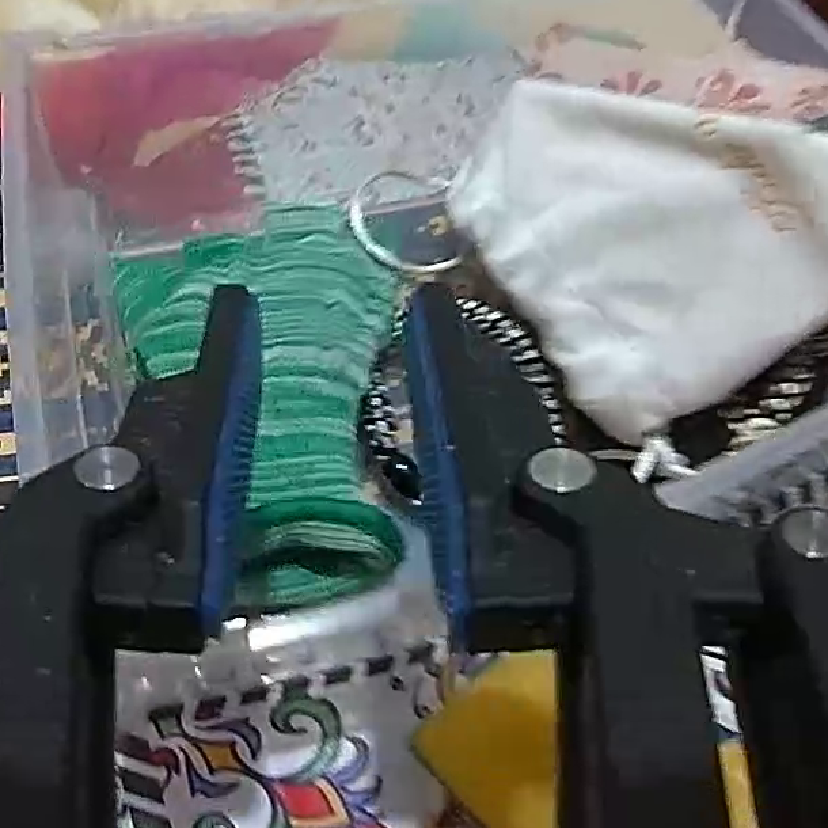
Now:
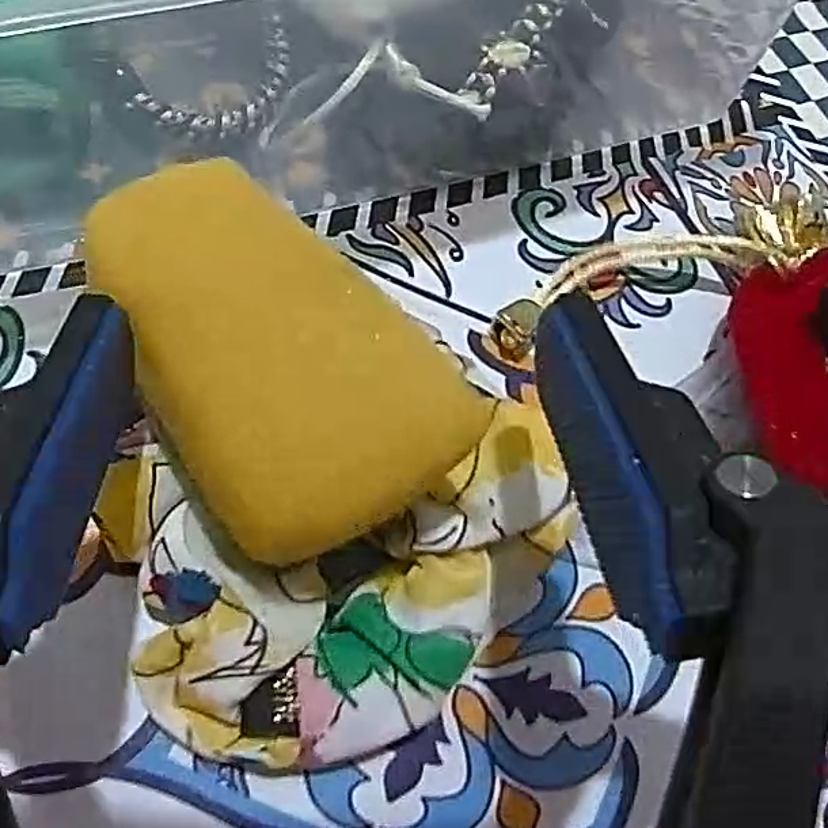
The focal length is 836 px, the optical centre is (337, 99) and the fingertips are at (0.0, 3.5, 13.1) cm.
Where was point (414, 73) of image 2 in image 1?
[687, 477]
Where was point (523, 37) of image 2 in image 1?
[772, 414]
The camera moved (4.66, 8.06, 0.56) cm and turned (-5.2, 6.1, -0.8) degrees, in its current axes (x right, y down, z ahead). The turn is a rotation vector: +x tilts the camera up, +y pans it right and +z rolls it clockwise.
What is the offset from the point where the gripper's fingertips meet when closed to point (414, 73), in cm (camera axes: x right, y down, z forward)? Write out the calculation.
In image 1: (687, 477)
Lens distortion: too large to triangulate
Depth ≈ 16.2 cm
Right of the camera = (x - centre x) * depth / focal length = (414 - 337) * 16.2 / 836 = 1.5 cm
Down from the camera = (y - centre y) * depth / focal length = (73 - 99) * 16.2 / 836 = -0.5 cm
Offset = (right, down, depth) - fingertips = (1.5, -0.5, 16.2) - (0.0, 3.5, 13.1) = (1.5, -4.0, 3.1) cm
Is that point where the fingertips would close? no
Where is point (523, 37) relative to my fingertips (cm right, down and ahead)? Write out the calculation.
In image 1: (772, 414)
Lens distortion: too large to triangulate
Depth ≈ 16.6 cm
Right of the camera = (x - centre x) * depth / focal length = (523 - 337) * 16.6 / 836 = 3.7 cm
Down from the camera = (y - centre y) * depth / focal length = (37 - 99) * 16.6 / 836 = -1.2 cm
Offset = (right, down, depth) - fingertips = (3.7, -1.2, 16.6) - (0.0, 3.5, 13.1) = (3.7, -4.7, 3.5) cm
Is that point where the fingertips would close? no
